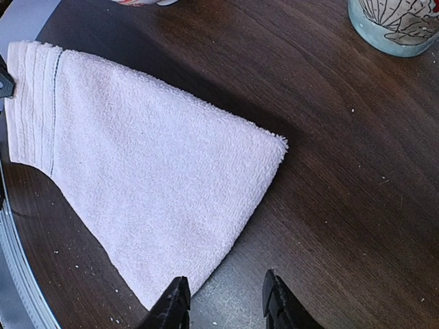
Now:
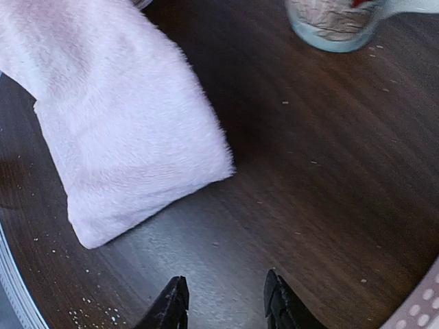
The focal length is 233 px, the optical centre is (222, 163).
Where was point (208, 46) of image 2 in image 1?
[261, 42]
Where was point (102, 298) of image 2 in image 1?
[134, 320]
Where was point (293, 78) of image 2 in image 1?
[359, 83]
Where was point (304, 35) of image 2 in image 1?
[367, 35]
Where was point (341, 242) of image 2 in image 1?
[406, 262]
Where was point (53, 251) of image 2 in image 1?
[76, 266]
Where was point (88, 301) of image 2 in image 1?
[117, 321]
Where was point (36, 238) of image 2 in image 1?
[56, 251]
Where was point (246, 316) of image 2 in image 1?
out of view
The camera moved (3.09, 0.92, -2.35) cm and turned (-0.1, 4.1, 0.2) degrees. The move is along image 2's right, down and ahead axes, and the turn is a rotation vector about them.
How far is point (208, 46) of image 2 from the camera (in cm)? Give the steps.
In image 1: (261, 42)
Lens distortion: too large to triangulate
Depth: about 19.3 cm
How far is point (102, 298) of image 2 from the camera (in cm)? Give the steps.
In image 1: (134, 320)
Lens distortion: too large to triangulate
Depth: about 20.3 cm
